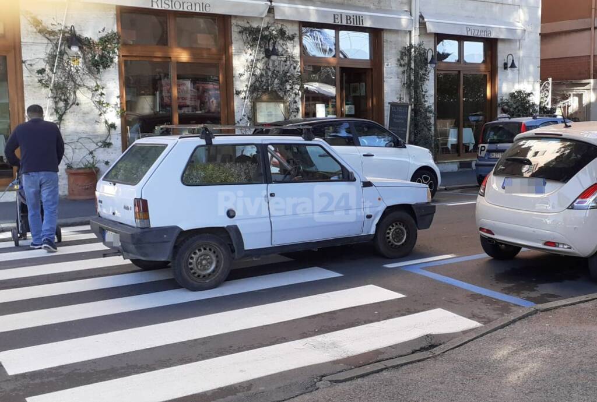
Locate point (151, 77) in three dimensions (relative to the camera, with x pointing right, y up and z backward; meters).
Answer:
(-3.55, 3.00, -15.44)

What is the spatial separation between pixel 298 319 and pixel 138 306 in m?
1.66

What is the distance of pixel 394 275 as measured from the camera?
742 cm

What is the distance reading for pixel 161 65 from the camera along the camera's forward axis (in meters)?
15.5

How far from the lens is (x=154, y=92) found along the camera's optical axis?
15539 millimetres

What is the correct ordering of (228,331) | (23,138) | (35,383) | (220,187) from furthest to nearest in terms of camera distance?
(23,138)
(220,187)
(228,331)
(35,383)

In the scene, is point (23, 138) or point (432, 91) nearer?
point (23, 138)

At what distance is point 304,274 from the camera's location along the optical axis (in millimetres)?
7516

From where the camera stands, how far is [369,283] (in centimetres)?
709

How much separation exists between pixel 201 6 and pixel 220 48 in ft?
4.61

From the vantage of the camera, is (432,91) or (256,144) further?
(432,91)

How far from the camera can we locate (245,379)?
14.9 ft

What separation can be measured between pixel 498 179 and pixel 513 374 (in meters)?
3.61

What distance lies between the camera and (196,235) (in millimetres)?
6695

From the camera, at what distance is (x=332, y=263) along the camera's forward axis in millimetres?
8062

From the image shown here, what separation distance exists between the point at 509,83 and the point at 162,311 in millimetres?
19176

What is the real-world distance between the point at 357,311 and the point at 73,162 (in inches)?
397

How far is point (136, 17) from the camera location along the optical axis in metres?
15.1

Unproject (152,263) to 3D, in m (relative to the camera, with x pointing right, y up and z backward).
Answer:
(-1.79, -0.77, -7.82)

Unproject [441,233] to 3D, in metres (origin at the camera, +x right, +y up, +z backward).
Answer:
(2.25, -0.51, -10.01)

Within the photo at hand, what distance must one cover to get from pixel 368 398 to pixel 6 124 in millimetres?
12181

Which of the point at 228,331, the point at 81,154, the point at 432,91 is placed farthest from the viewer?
the point at 432,91

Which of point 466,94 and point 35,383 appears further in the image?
point 466,94
